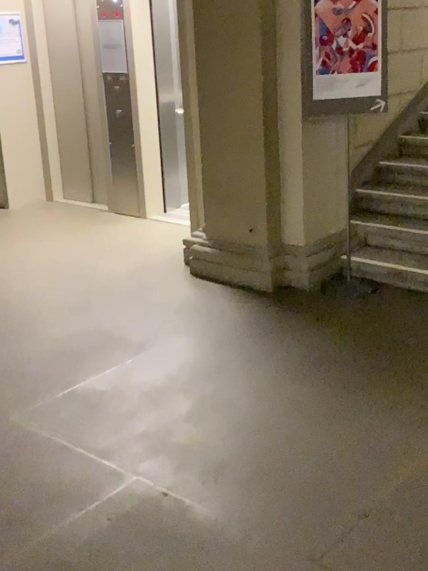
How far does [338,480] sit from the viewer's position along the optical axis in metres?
3.00

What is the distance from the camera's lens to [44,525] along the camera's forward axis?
9.39 ft

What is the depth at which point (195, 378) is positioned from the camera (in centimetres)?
391

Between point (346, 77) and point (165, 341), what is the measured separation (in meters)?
1.84

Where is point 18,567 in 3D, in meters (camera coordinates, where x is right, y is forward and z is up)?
(-0.62, 2.67, -0.89)

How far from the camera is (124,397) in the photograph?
12.3 feet

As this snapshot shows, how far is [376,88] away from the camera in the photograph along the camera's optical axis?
4647mm

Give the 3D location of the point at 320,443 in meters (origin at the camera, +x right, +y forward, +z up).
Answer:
(0.43, 3.26, -0.63)

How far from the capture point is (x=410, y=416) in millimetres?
3417

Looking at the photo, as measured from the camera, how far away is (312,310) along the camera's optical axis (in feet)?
15.3

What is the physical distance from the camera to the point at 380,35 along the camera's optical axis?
15.1 ft

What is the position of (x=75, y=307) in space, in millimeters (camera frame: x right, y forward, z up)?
(-838, 4909, -127)

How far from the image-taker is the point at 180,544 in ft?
8.91
